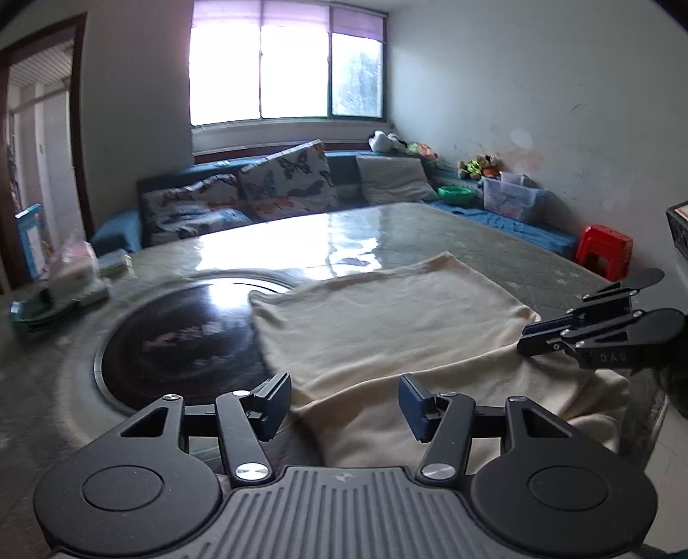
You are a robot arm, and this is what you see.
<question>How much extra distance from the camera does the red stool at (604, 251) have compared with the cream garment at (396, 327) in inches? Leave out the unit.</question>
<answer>39.3</answer>
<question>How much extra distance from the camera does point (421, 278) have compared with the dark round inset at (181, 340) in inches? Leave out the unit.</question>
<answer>3.9</answer>
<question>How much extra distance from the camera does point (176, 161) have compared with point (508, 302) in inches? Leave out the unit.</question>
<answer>56.3</answer>
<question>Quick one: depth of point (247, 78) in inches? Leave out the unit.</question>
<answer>90.0</answer>
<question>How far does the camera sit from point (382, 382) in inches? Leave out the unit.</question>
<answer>8.2</answer>
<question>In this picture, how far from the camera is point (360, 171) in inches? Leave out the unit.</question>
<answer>89.4</answer>
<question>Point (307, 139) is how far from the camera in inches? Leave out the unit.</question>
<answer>106.7</answer>
